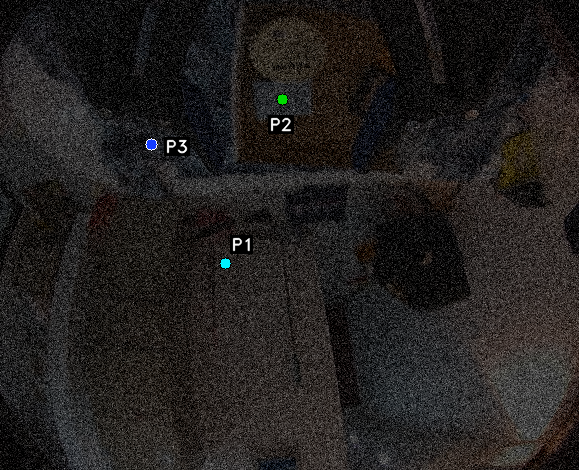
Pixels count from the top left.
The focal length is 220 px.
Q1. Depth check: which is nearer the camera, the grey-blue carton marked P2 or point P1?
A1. grey-blue carton marked P2

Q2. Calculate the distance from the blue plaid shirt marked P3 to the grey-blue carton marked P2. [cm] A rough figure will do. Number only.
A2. 18

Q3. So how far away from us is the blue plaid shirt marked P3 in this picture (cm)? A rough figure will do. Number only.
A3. 24

